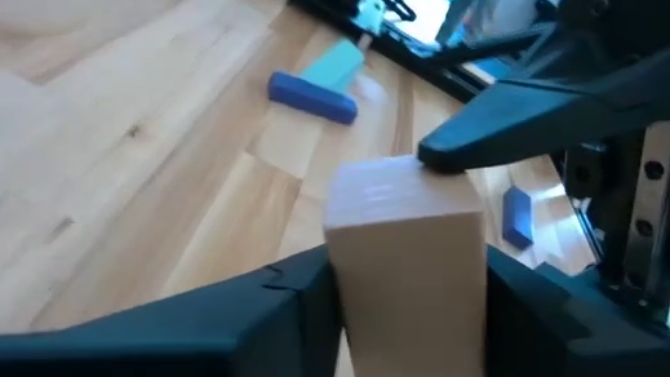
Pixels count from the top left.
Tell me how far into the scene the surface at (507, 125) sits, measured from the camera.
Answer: 9.3 cm
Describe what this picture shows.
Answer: Dark gripper fingers are around a pale block over a light wooden tabletop, with blue and teal pieces lying in the background.
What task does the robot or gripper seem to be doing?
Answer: It seems to be gripping and moving a block above a wooden surface.
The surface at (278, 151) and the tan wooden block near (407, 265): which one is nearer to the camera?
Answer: the tan wooden block near (407, 265)
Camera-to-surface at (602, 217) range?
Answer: 14.7 cm
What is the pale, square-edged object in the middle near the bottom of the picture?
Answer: It is a light tan block.
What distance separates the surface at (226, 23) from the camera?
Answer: 38.8 cm
